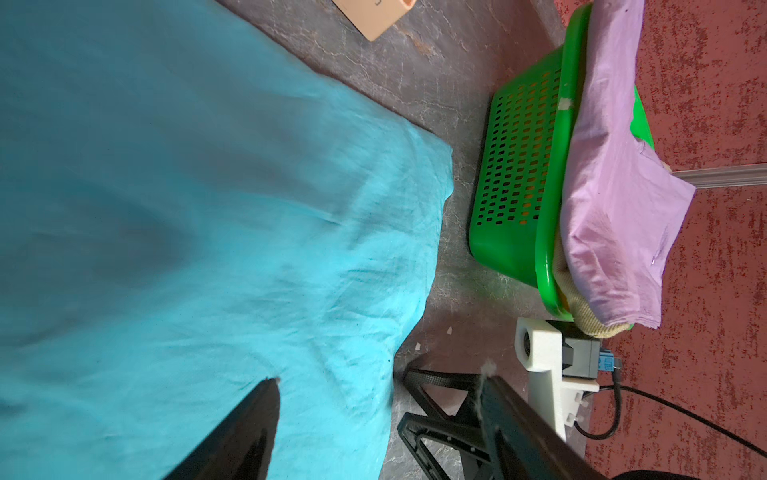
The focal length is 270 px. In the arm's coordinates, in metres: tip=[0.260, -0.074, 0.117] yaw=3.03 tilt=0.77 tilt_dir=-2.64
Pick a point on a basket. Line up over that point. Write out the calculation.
Basket: pixel (518, 166)
Going straight down, the gripper lands at: (296, 323)
Error right in the image ≈ 0.197 m
Error up in the image ≈ 0.103 m
Image right, in the arm's axes = (cos(yaw), sin(yaw)) = (cos(3.03), sin(3.03)) = (-0.994, 0.111)
Image up, in the arm's axes = (-sin(yaw), cos(yaw)) = (-0.111, -0.994)
Move = error right · image right + error up · image up = 0.197 · (-0.994, 0.111) + 0.103 · (-0.111, -0.994) = (-0.207, -0.081) m
New position = tip + move = (0.260, -0.074) + (-0.207, -0.081) = (0.053, -0.155) m
Distance to move = √((-0.207)² + (-0.081)²) = 0.222 m
Lined up before the move (within 0.02 m)? 0.222 ≥ 0.02, so no
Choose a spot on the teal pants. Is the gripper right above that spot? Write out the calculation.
Teal pants: pixel (208, 208)
Going straight down, the gripper lands at: (296, 323)
Error right in the image ≈ -0.042 m
Error up in the image ≈ 0.063 m
Image right, in the arm's axes = (cos(yaw), sin(yaw)) = (cos(3.03), sin(3.03)) = (-0.994, 0.111)
Image up, in the arm's axes = (-sin(yaw), cos(yaw)) = (-0.111, -0.994)
Move = error right · image right + error up · image up = -0.042 · (-0.994, 0.111) + 0.063 · (-0.111, -0.994) = (0.035, -0.067) m
New position = tip + move = (0.260, -0.074) + (0.035, -0.067) = (0.295, -0.141) m
Distance to move = √(0.035² + (-0.067)²) = 0.076 m
Lined up (within 0.02 m)? 0.076 ≥ 0.02, so no
